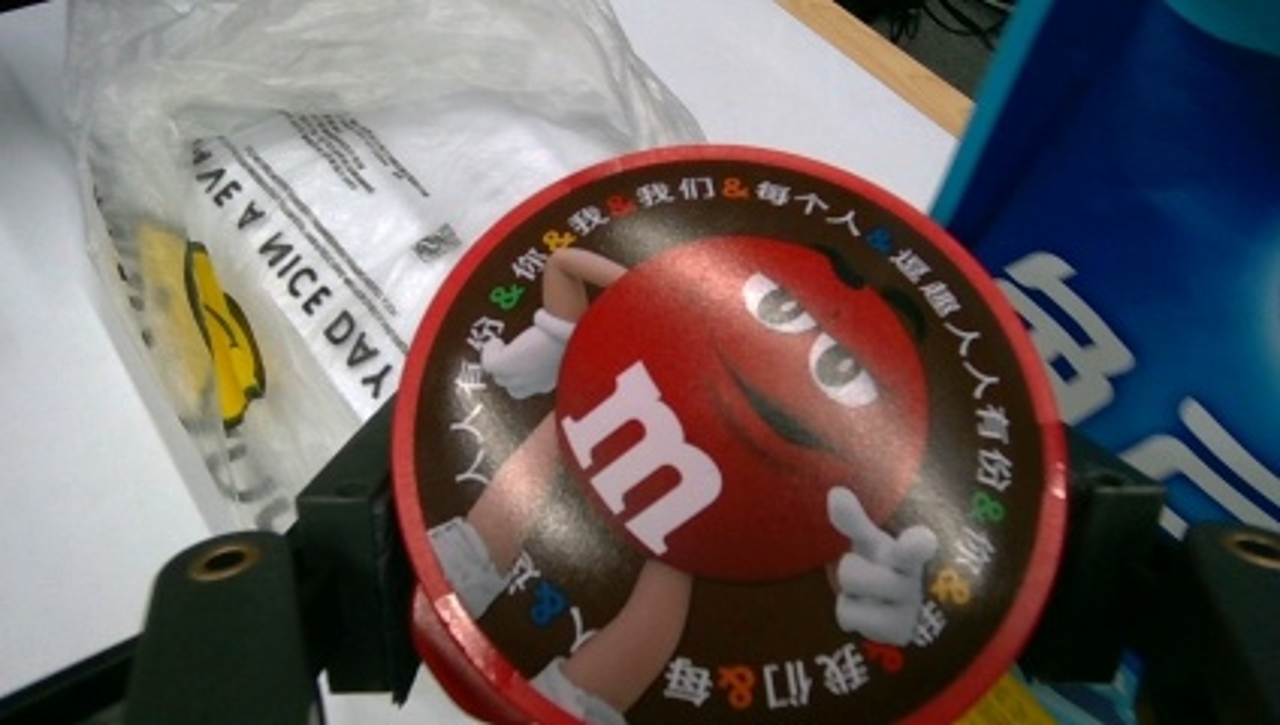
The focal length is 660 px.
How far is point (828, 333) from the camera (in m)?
0.075
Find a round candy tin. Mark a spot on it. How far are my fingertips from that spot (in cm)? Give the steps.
Where the fingertips would meet: pixel (690, 401), depth ~ 11.2 cm
Round candy tin: pixel (726, 439), depth ~ 7.0 cm
Ahead = object depth - fingertip depth = 7.0 - 11.2 = -4.2 cm
Right of the fingertips ~ 0.1 cm
Down from the fingertips ~ 0.2 cm
Straight-line distance = sqrt(ahead**2 + right**2 + down**2) = sqrt((-4.2)**2 + 0.1**2 + 0.2**2) = 4.2 cm
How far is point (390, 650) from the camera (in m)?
0.071
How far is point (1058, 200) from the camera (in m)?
0.130
